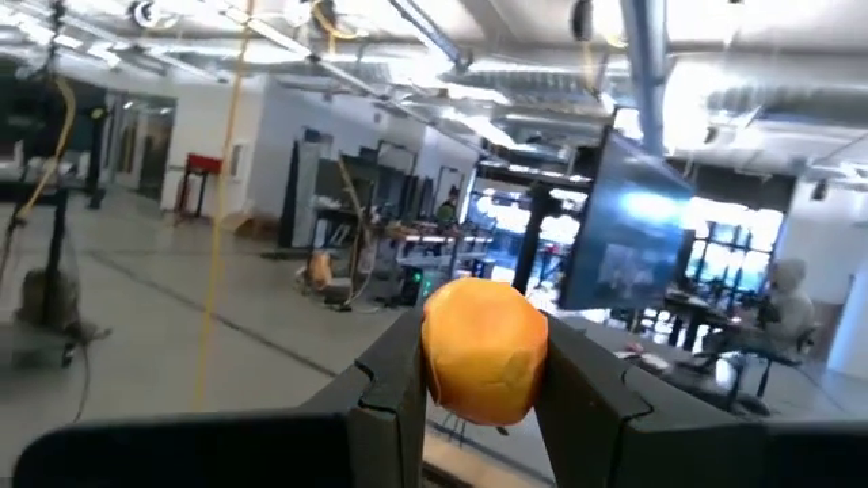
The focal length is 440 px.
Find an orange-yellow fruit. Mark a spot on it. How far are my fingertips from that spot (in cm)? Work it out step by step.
Where the fingertips would meet: pixel (478, 325), depth ≈ 11.0 cm
Orange-yellow fruit: pixel (483, 326), depth ≈ 8.4 cm
Ahead = object depth − fingertip depth = 8.4 − 11.0 = -2.6 cm
Right of the fingertips ≈ -0.1 cm
Down from the fingertips ≈ -0.4 cm
Straight-line distance = √(ahead² + right² + down²) = √((-2.6)² + (-0.1)² + (-0.4)²) = 2.6 cm
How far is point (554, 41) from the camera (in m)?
4.327
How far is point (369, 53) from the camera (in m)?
5.027
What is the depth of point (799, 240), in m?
4.710
